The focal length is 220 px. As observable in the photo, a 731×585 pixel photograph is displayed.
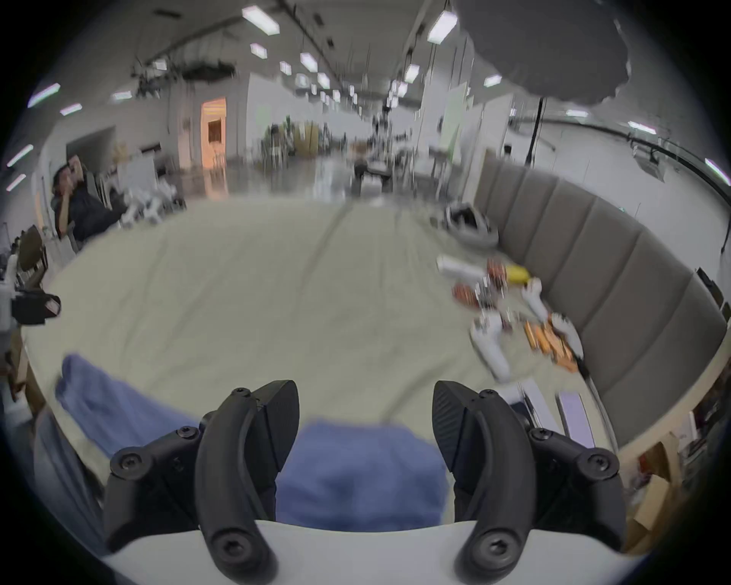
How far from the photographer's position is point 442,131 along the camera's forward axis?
10.701 ft

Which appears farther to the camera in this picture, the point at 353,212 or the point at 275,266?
the point at 353,212

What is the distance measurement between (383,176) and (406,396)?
4009 mm

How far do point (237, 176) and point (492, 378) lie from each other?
5.586 metres

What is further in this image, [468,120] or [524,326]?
[468,120]

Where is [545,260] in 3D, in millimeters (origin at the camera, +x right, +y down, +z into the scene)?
(538, -97, 499)

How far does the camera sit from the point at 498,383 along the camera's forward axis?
0.304m

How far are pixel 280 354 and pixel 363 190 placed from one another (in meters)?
3.395

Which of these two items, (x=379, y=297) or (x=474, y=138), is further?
(x=474, y=138)

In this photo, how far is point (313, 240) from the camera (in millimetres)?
590

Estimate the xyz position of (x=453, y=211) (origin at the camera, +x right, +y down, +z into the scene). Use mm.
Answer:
(368, -343, 822)

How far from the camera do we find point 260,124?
474.6 cm

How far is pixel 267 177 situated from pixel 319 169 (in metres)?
1.341

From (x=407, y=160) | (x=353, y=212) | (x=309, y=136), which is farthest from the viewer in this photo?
(x=309, y=136)

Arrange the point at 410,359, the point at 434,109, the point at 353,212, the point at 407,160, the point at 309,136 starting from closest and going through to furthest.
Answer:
the point at 410,359 → the point at 353,212 → the point at 407,160 → the point at 434,109 → the point at 309,136

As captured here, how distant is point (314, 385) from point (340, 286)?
22.4 cm

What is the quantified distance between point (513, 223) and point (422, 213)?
417 millimetres

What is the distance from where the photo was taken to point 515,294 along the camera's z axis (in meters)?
0.523

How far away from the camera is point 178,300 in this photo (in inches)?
13.32

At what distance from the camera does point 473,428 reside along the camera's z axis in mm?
65

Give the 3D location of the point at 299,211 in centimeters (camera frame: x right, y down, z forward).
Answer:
(-25.4, -31.5, 77.2)

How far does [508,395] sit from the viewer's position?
0.284 m

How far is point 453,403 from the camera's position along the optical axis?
8.6cm
